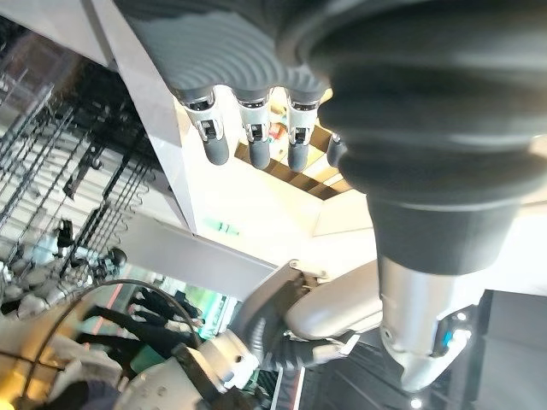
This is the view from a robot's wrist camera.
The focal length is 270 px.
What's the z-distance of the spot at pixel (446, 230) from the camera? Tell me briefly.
About 7.6 cm from the camera.
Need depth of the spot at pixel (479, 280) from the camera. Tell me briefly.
Estimated at 9.8 cm.
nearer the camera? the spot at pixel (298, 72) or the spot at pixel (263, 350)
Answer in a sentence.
The spot at pixel (298, 72) is nearer.
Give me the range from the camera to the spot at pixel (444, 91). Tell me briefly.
Close to 4.8 cm.
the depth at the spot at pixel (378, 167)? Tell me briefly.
6.6 cm.
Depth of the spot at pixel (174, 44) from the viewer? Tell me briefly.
Roughly 6.9 cm from the viewpoint.
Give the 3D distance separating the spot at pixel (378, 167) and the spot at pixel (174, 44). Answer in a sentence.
That's roughly 6.0 cm.
